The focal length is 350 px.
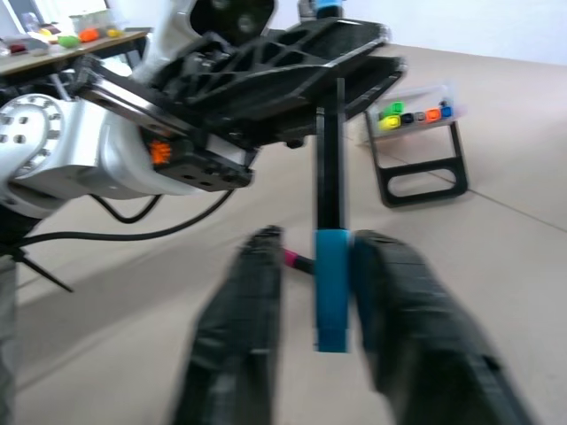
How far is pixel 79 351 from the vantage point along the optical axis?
236mm

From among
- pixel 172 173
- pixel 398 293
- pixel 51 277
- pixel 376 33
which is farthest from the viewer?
pixel 51 277

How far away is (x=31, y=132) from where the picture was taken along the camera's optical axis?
0.621ft

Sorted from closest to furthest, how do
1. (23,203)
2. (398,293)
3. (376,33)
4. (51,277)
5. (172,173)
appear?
(398,293)
(376,33)
(172,173)
(23,203)
(51,277)

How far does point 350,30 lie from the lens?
10.2 cm

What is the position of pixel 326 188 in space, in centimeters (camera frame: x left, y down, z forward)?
(-1.3, -0.7, 10.0)

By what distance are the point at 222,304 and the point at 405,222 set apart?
0.247m

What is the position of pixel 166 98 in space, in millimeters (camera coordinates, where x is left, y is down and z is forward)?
(40, -40, 122)

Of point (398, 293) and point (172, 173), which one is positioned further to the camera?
point (172, 173)

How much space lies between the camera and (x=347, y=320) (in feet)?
0.294

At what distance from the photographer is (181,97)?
0.442ft

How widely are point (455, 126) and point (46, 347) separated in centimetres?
35.2

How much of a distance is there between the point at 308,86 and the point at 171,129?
2.17 inches

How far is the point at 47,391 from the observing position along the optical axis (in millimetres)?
216

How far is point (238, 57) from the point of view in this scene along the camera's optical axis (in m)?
0.121

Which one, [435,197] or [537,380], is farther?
[435,197]

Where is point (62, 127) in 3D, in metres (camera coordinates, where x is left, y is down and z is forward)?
(0.118, -0.046, 0.188)

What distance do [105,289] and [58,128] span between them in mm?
142

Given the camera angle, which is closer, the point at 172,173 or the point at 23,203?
the point at 172,173

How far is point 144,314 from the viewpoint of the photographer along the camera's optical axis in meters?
0.251

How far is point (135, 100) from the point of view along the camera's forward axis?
0.114 m

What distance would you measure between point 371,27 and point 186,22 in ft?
0.292

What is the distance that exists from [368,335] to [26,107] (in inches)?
8.64
